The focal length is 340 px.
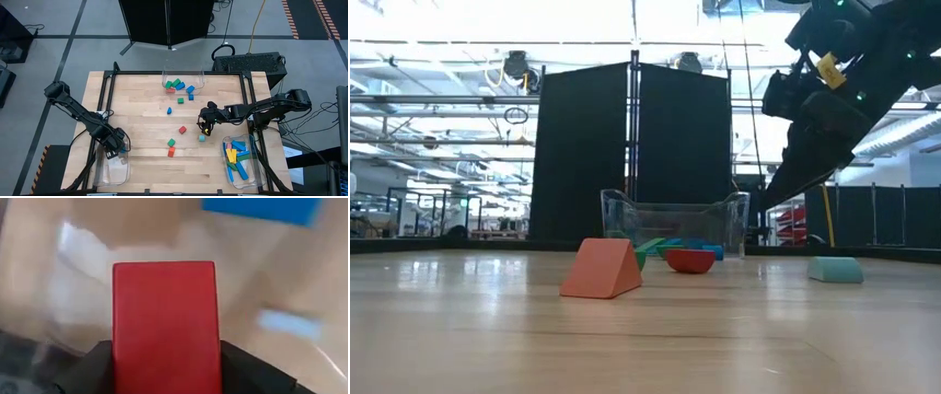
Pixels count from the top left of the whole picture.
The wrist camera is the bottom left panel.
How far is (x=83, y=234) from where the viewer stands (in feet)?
0.444

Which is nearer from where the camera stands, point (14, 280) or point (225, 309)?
point (14, 280)

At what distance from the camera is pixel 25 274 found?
0.140 m

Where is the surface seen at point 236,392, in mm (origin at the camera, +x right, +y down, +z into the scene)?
(14, 22, 80)

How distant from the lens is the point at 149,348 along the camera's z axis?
0.089m

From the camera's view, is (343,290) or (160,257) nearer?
(160,257)

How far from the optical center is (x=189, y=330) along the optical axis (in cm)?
9.1

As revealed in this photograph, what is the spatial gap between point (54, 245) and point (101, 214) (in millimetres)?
24

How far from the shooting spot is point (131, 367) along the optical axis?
0.287 feet

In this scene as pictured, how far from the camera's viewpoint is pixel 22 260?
0.447 ft

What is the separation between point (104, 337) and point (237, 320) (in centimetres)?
6.6

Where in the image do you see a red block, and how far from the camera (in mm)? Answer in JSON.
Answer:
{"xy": [166, 328], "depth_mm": 91}

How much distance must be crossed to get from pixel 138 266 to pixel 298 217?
84mm

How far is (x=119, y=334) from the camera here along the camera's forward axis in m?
0.089

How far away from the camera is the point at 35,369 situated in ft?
0.521

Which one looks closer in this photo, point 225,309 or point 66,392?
point 66,392

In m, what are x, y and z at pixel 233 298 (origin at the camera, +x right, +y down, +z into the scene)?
(0.027, 0.001, 0.165)

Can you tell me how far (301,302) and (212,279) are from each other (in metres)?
0.095
